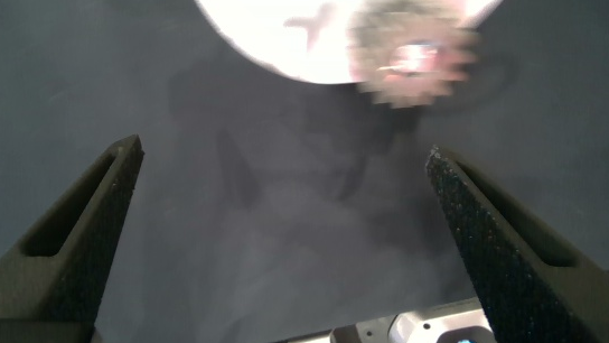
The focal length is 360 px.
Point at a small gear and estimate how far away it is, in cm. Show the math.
Pixel: (410, 52)
Opposite edges: (352, 49), (467, 49)
Size in pixels = 467 - 352 = 115 px
Real size: about 4.6 cm
Depth = focal length * real size / size in pixels = 360 * 4.6 / 115 = 14.4 cm
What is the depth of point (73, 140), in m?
0.212
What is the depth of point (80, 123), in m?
0.205
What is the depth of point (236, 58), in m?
0.181
